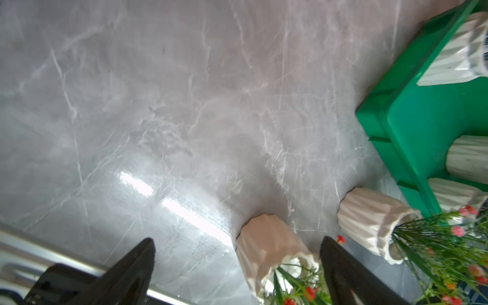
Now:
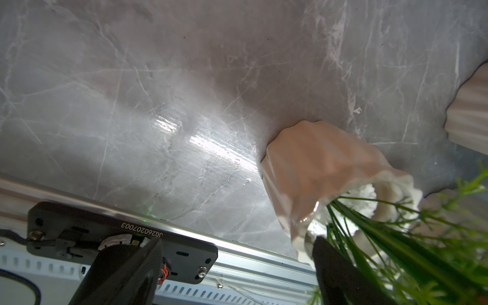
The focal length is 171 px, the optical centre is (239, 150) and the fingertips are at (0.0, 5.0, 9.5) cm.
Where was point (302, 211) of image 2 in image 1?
[262, 274]
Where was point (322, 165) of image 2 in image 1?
[273, 245]
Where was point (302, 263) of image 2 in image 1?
out of view
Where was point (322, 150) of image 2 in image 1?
[272, 234]
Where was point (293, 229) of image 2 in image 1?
[257, 286]
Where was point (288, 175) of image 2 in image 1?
[254, 249]
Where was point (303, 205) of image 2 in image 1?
[263, 270]
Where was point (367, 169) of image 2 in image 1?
[293, 250]
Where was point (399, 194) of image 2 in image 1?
[310, 264]
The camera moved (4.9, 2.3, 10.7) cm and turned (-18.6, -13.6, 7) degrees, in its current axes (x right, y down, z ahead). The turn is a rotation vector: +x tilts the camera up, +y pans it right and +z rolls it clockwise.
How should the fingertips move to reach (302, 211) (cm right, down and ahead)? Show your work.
In image 1: (262, 274)
Lens distortion: small
Corrected for the turn = (262, 274) rotated by (18.6, 13.6, -7) degrees = (309, 203)
Disparity in y = 203 - 211 = -8 px, too small to triangulate
Depth by eye ≈ 10.3 cm
Right of the camera ≈ 3.8 cm
Down from the camera ≈ 3.5 cm
From the fingertips = (right, down, depth) - fingertips = (3.8, 3.5, 10.3) - (0.0, 5.0, 9.5) = (3.8, -1.5, 0.8) cm
Would the fingertips close on that exact spot? maybe
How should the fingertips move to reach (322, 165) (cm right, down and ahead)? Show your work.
In image 1: (273, 245)
Lens distortion: small, but non-square pixels can throw off triangulation
Depth by eye ≈ 10.9 cm
Right of the camera = (x - centre x) * depth / focal length = (322 - 239) * 10.9 / 171 = 5.3 cm
Down from the camera = (y - centre y) * depth / focal length = (165 - 150) * 10.9 / 171 = 1.0 cm
From the fingertips = (right, down, depth) - fingertips = (5.3, 1.0, 10.9) - (0.0, 5.0, 9.5) = (5.3, -4.0, 1.4) cm
Would the fingertips close on that exact spot? no
